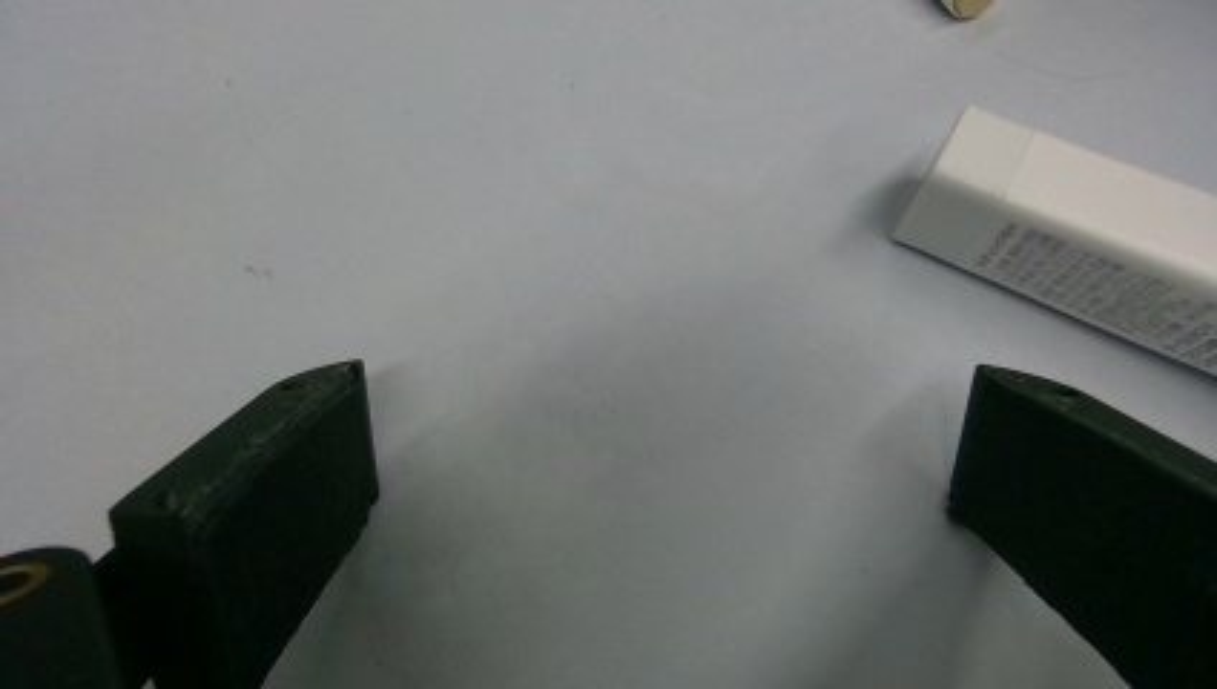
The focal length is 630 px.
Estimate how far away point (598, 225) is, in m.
0.122
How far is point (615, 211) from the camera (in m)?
0.123
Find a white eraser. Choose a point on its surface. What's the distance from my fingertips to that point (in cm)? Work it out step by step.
Where the fingertips would meet: pixel (661, 386), depth: about 11.4 cm
White eraser: pixel (1089, 233), depth: about 9.7 cm
Forward = object depth - fingertip depth = 9.7 - 11.4 = -1.7 cm
Right of the fingertips: about 6.6 cm
Down from the fingertips: about -2.5 cm
Total distance = sqrt(forward^2 + right^2 + down^2) = sqrt((-1.7)^2 + 6.6^2 + (-2.5)^2) = 7.3 cm
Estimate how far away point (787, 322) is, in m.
0.113
